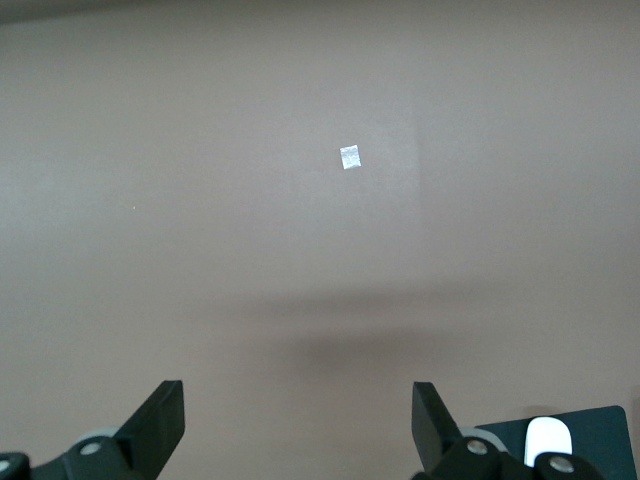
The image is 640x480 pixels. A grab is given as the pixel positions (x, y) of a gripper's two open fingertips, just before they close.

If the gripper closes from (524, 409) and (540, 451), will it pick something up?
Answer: Yes

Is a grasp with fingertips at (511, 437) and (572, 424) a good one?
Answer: Yes

